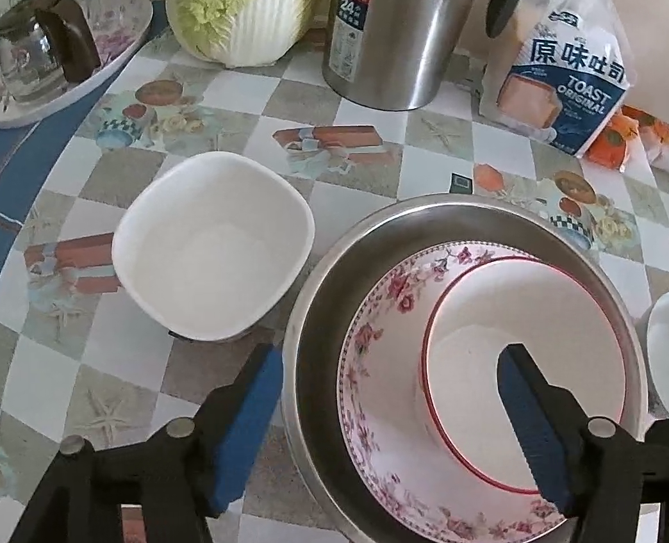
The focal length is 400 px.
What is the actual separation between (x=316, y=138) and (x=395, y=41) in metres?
0.110

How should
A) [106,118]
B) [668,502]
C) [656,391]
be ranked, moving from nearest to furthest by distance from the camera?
1. [668,502]
2. [656,391]
3. [106,118]

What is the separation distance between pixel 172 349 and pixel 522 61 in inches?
14.48

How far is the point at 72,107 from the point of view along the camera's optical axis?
324 millimetres

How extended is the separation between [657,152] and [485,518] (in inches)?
18.45

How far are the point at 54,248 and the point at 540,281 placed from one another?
34.6 centimetres

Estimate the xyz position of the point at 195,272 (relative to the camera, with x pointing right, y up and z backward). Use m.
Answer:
(-0.099, -0.002, -0.267)

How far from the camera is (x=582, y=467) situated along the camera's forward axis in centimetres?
6.2

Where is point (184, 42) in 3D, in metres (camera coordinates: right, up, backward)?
(-0.153, 0.215, -0.312)

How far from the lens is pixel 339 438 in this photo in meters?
0.173

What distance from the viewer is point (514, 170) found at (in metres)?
0.338

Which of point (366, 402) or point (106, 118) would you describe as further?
point (106, 118)

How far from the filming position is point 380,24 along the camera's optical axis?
0.277 meters

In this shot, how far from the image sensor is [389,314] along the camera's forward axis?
219 millimetres

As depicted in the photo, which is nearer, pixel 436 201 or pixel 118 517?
pixel 118 517

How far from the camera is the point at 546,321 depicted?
0.199m

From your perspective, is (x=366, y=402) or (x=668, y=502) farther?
(x=366, y=402)

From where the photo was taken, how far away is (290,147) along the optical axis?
1.059 feet

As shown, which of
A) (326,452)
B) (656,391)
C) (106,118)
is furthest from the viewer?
(106,118)

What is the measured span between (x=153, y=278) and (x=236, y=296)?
5.9 cm

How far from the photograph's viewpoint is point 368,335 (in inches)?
8.18

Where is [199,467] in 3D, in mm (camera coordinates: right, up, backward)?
(-29, -40, -71)

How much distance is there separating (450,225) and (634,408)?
0.587 feet
